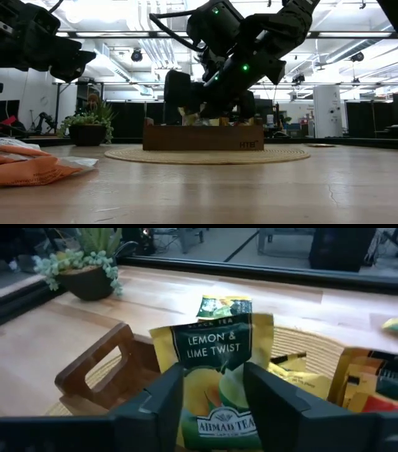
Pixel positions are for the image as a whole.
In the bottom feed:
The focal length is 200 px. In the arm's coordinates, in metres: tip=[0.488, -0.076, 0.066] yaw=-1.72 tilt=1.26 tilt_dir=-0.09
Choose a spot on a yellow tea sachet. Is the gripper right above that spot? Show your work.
Yellow tea sachet: pixel (214, 377)
Spot straight below the gripper: (217, 372)
Error right in the image ~ -0.001 m
Error up in the image ~ -0.007 m
Image right, in the arm's axes = (cos(yaw), sin(yaw)) = (cos(-1.72), sin(-1.72)) = (-0.149, -0.989)
Image up, in the arm's axes = (-sin(yaw), cos(yaw)) = (0.989, -0.149)
Move = error right * image right + error up * image up = -0.001 * (-0.149, -0.989) + (-0.007) * (0.989, -0.149) = (-0.007, 0.002) m
Goal = tip + move = (0.488, -0.076) + (-0.007, 0.002) = (0.481, -0.074) m
Distance to move = sqrt((-0.007)**2 + 0.002**2) = 0.007 m
Lined up (within 0.02 m)? 0.007 < 0.02, so yes
